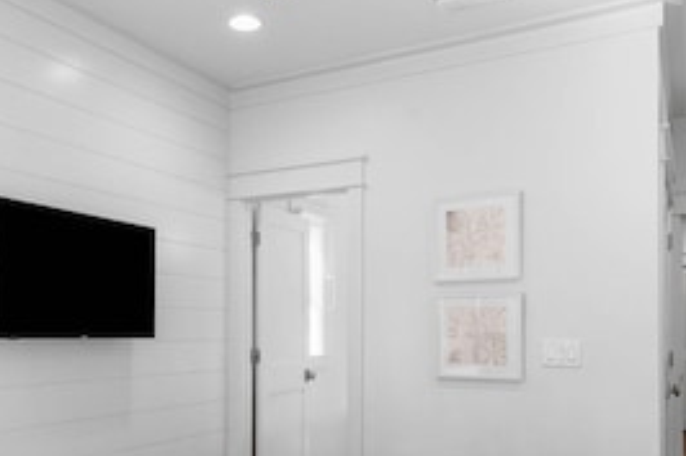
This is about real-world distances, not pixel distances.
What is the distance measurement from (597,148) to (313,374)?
2.29 meters

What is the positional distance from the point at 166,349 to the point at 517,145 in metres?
2.01

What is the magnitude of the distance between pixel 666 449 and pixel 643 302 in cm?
84

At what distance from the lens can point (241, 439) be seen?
13.8 feet

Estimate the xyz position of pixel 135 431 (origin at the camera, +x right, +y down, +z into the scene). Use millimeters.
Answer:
(-1027, 1005, 3541)

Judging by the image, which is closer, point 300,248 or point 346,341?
point 346,341

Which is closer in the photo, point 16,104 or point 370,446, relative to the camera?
point 16,104

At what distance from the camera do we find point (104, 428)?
3.35 m

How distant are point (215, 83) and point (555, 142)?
1.91 m

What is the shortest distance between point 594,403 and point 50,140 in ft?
8.84

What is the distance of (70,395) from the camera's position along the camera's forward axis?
3184 millimetres

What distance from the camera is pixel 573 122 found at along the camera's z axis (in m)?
3.73

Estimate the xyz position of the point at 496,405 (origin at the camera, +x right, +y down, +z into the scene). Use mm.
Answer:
(732, 879, 3704)

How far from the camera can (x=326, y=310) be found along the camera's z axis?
208 inches

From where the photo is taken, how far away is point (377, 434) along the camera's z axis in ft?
12.8

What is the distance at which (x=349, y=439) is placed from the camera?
394 cm

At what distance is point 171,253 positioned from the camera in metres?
3.95

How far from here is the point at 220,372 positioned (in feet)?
13.9

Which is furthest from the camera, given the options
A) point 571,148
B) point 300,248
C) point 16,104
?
point 300,248

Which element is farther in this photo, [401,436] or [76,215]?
[401,436]

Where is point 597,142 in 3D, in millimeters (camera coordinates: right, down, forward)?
(1128, -359, 3674)

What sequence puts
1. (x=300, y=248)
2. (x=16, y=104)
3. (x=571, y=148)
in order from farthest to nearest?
(x=300, y=248)
(x=571, y=148)
(x=16, y=104)

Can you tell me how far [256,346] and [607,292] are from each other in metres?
1.93
